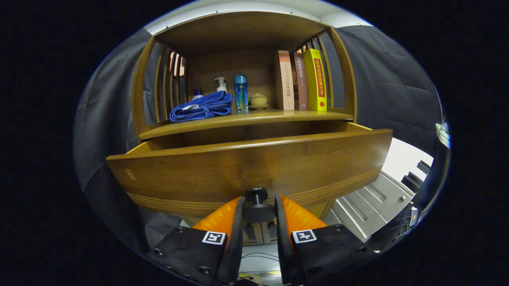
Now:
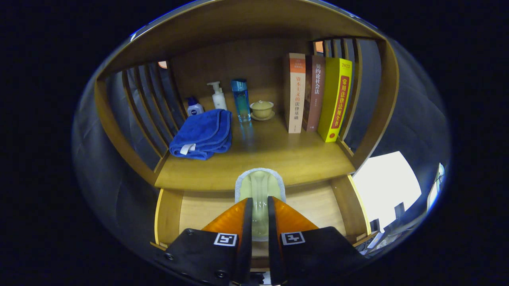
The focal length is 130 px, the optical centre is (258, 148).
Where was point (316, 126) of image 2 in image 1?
[307, 104]
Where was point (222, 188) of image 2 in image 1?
[220, 122]
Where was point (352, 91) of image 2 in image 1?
[325, 69]
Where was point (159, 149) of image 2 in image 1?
[160, 113]
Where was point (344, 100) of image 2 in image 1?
[321, 74]
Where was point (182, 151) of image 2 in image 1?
[184, 108]
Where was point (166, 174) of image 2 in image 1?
[158, 129]
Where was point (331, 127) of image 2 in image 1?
[319, 96]
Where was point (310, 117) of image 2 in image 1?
[300, 95]
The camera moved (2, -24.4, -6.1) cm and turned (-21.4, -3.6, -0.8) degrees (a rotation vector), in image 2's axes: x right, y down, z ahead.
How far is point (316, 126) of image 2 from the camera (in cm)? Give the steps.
Match in image 1: (307, 104)
Lens distortion: too large to triangulate
Estimated depth ≈ 38.4 cm
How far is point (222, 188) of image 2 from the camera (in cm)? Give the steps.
Match in image 1: (220, 122)
Lens distortion: too large to triangulate
Estimated depth ≈ 26.7 cm
